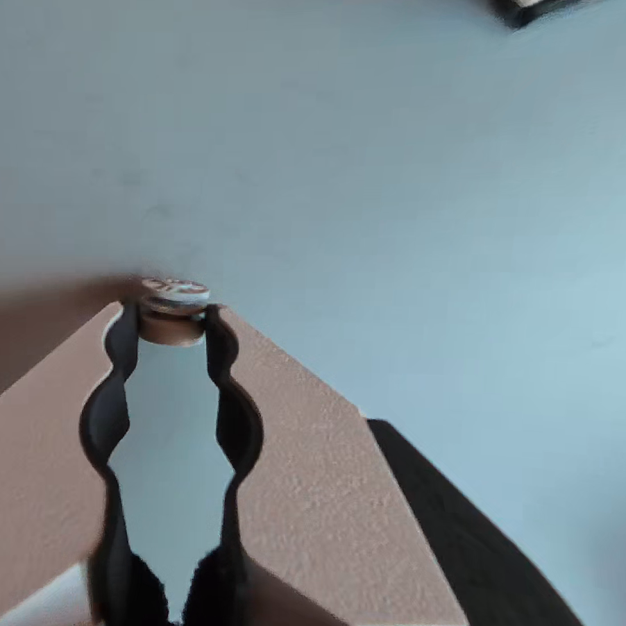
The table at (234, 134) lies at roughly 15.7 centimetres from the camera.
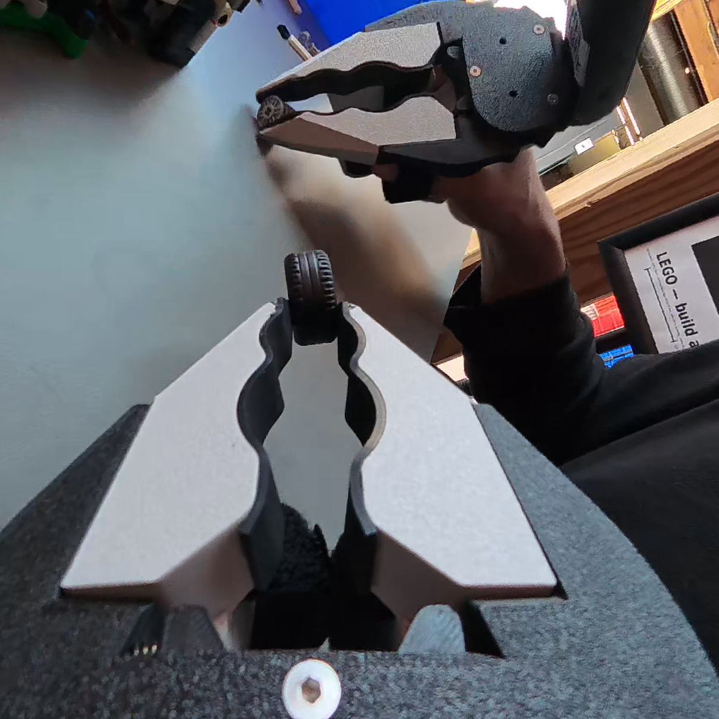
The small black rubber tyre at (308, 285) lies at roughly 14.1 centimetres from the camera.
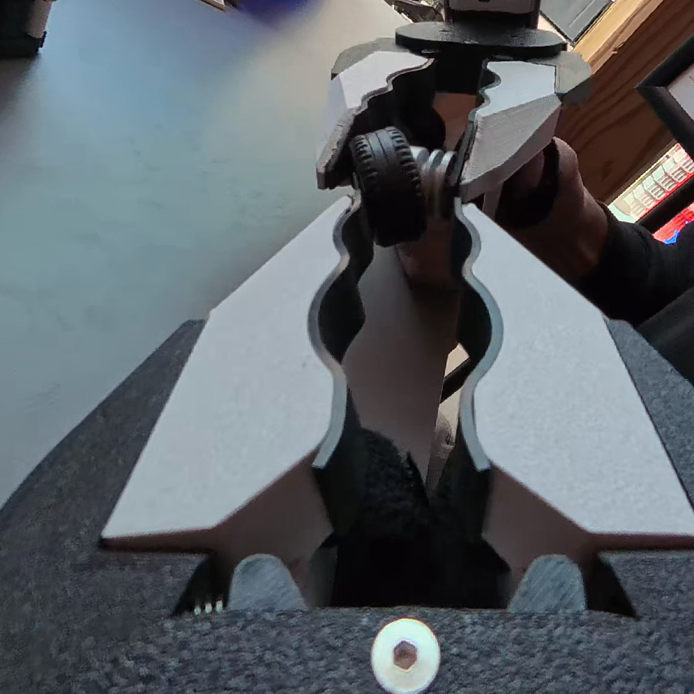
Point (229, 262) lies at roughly 22.4 centimetres from the camera.
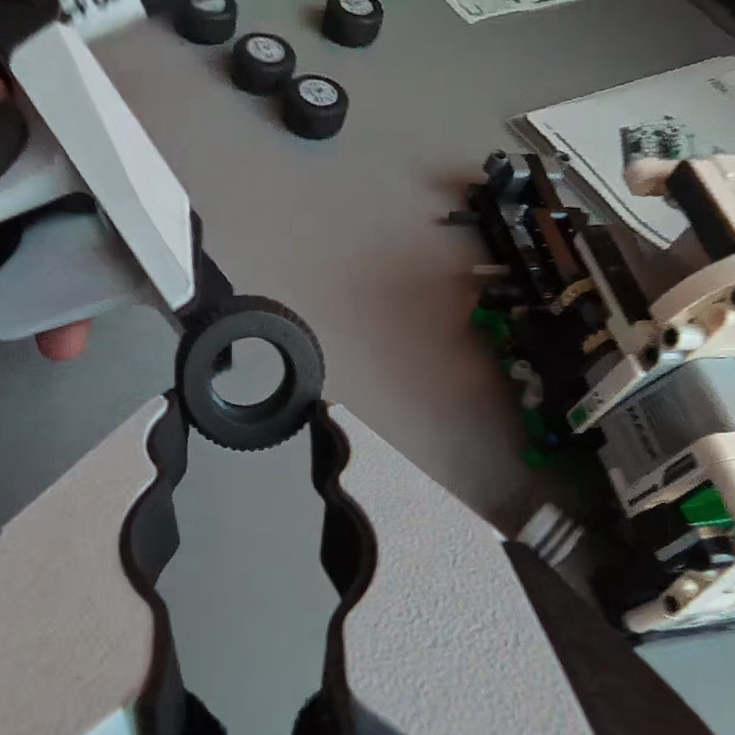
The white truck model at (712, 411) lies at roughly 20.4 centimetres from the camera.
